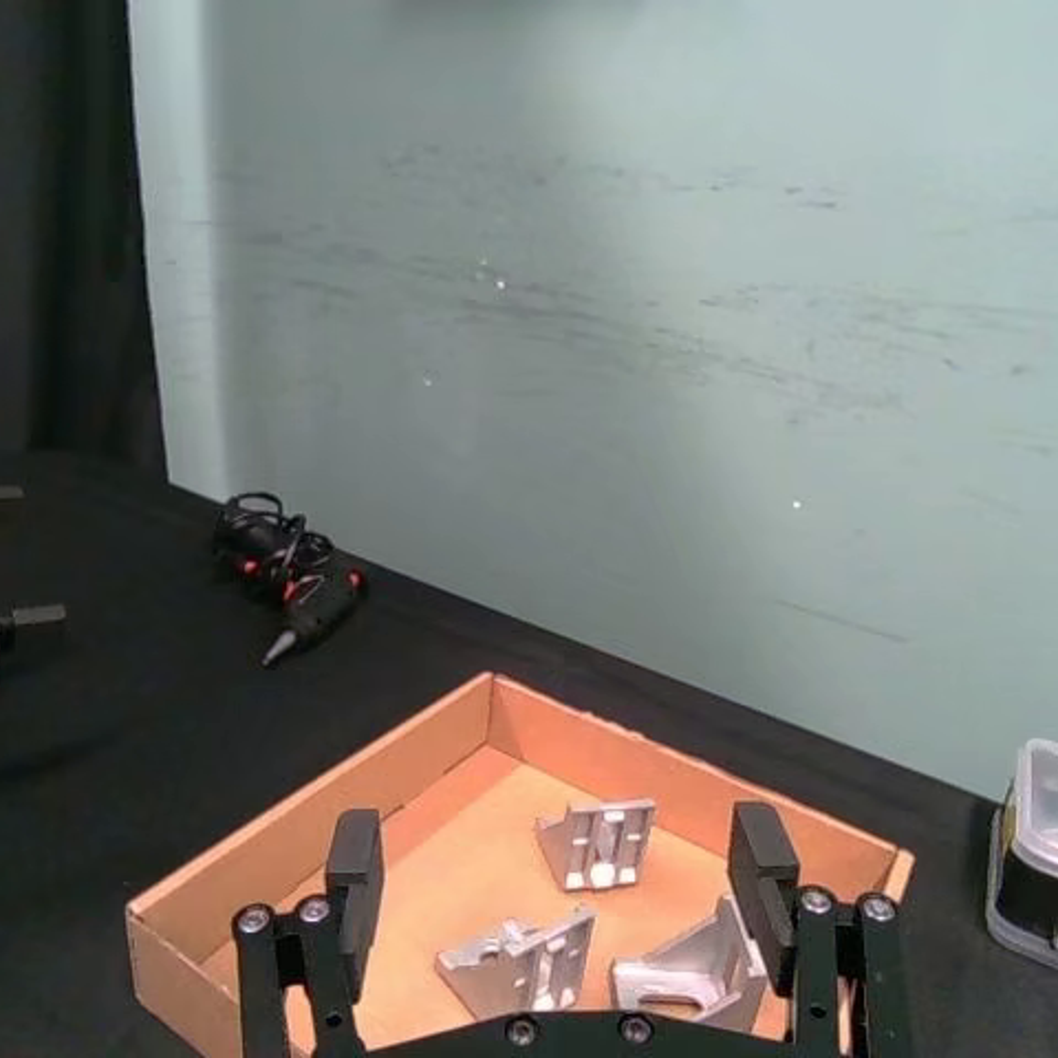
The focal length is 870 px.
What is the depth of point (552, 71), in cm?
75.1
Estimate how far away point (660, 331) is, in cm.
75.4
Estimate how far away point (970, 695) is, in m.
0.680
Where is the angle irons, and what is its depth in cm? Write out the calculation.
Location: (516, 962)
Endpoints: (441, 978), (585, 957)
Size in the image = √((585 − 441)² + (978 − 957)²) = 146 px
True size ≈ 5.0 cm
Depth = focal length × true size / size in the image = 870 × 5.0 / 146 = 29.8 cm
